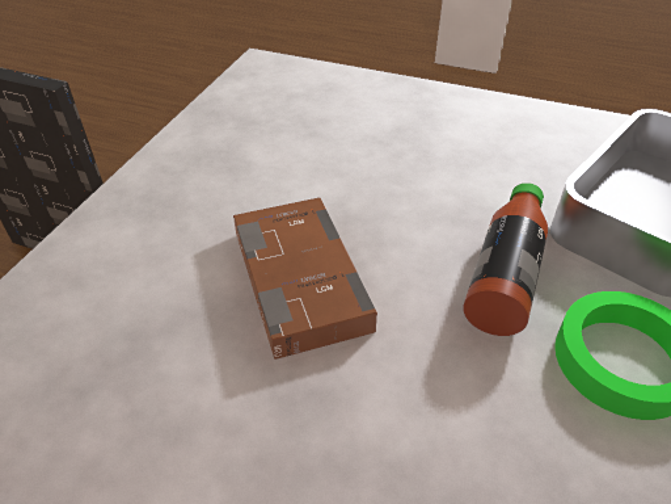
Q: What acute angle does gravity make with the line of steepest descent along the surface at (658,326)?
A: 1°
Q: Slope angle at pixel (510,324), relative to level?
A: 90°
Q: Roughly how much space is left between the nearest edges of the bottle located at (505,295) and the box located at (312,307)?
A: 70 mm
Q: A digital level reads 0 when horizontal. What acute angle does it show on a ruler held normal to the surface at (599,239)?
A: 0°
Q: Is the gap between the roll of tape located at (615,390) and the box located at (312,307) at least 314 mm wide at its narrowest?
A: no
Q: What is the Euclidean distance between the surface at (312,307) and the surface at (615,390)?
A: 228 mm
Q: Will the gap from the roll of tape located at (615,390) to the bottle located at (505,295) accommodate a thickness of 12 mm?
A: yes
